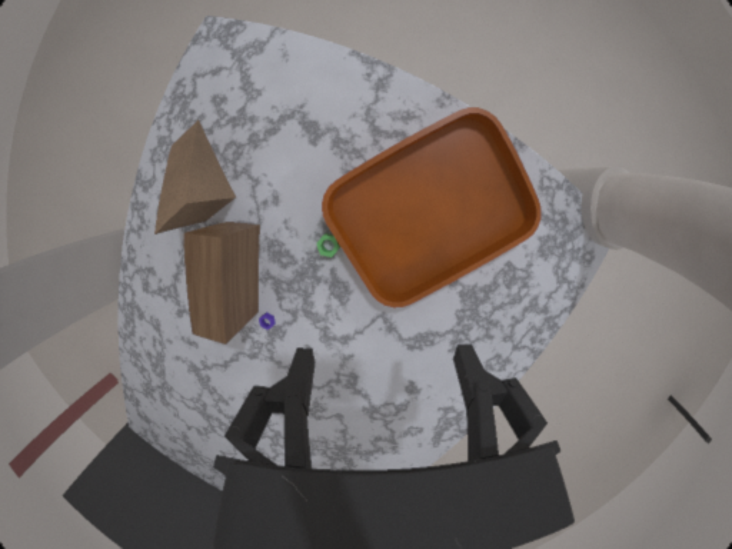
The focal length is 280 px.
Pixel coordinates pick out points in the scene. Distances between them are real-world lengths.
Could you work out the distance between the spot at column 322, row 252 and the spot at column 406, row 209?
3 in
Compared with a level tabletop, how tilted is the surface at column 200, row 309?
0 deg
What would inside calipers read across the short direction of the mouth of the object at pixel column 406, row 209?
5 in
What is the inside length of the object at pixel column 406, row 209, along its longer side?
6 in
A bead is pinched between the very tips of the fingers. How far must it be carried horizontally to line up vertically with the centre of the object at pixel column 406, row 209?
3 in
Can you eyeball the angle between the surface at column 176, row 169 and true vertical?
53 deg
